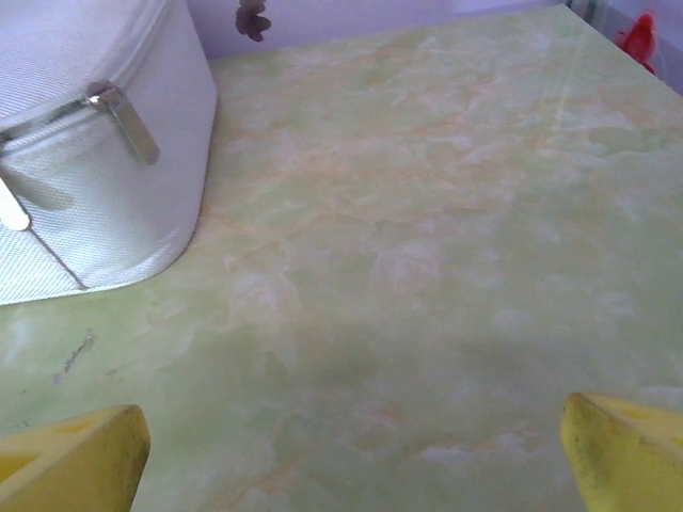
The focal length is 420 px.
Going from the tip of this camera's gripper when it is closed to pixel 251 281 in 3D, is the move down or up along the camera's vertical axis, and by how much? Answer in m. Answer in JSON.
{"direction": "up", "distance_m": 0.024}

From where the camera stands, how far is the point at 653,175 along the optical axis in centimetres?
22.7

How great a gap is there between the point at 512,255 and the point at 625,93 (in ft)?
0.578

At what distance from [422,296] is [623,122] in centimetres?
18.9

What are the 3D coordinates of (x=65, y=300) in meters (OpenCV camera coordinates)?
(-0.144, 0.022, 0.212)

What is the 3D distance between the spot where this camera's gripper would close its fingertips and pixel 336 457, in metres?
0.068

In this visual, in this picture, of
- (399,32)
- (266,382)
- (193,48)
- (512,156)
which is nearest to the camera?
(266,382)

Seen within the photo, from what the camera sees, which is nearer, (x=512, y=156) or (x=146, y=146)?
(x=146, y=146)

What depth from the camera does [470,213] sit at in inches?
8.75

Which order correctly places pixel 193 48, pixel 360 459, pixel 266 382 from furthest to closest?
pixel 193 48 > pixel 266 382 > pixel 360 459

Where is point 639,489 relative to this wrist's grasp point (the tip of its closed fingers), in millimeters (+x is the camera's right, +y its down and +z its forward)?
(49, 3, -22)

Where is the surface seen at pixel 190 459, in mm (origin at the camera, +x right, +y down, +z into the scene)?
(-58, 76, 154)

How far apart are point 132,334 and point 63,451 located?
134 mm

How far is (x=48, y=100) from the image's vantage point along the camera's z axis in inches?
6.08

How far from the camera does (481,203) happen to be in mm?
227

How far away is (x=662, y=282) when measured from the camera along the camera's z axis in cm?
18.3

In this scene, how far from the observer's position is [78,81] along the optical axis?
0.531 feet

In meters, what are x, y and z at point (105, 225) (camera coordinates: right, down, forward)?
(-0.107, -0.014, 0.184)

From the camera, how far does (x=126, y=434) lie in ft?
0.285

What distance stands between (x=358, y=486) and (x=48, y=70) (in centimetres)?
20.3

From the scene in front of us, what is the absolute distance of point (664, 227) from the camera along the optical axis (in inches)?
7.98

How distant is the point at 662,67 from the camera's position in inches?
13.23

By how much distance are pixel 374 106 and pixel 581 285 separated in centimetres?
19.0

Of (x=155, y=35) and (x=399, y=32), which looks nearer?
(x=155, y=35)

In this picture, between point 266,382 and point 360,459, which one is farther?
point 266,382

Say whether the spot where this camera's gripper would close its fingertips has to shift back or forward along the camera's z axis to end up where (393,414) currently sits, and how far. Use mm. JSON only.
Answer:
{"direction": "forward", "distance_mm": 65}
